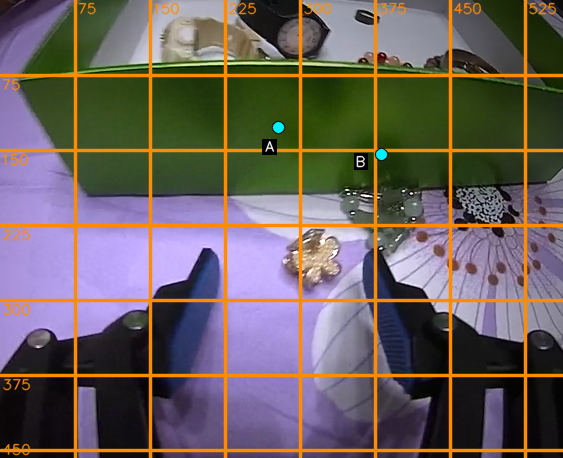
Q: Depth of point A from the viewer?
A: about 115 mm
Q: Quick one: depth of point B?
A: about 133 mm
